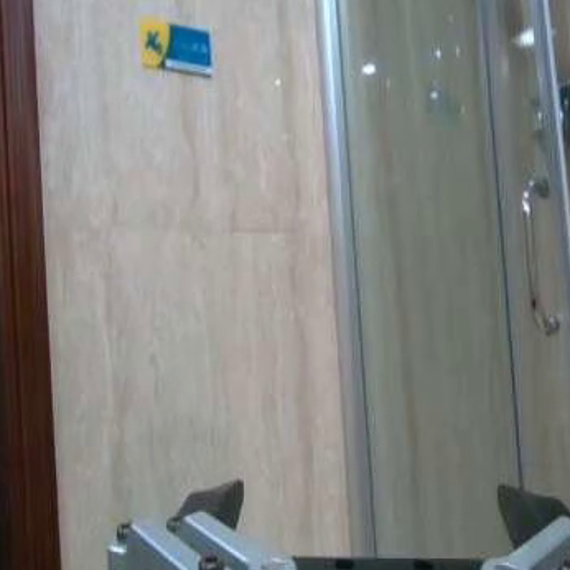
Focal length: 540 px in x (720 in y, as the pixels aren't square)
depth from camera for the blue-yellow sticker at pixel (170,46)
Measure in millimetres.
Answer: The blue-yellow sticker at pixel (170,46) sits about 920 mm away.
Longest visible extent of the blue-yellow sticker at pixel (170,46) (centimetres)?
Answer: That's around 11.8 cm.
